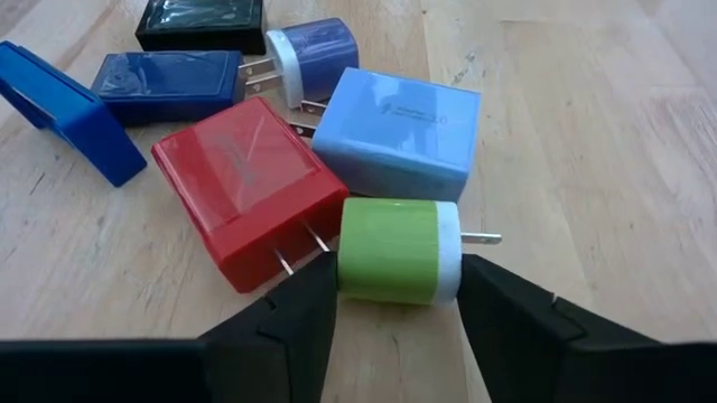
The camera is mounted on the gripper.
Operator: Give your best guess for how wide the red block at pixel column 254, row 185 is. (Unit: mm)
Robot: The width across the red block at pixel column 254, row 185 works out to 43 millimetres.
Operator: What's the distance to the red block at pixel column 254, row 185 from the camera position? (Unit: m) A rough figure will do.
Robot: From the viewpoint of this photo, the red block at pixel column 254, row 185 is 0.11 metres away.
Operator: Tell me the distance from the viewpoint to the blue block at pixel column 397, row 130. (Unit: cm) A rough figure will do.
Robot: From where the picture was taken, the blue block at pixel column 397, row 130 is about 13 centimetres away.
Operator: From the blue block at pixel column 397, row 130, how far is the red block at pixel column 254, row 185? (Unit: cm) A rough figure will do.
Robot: The distance from the blue block at pixel column 397, row 130 to the red block at pixel column 254, row 185 is 5 centimetres.
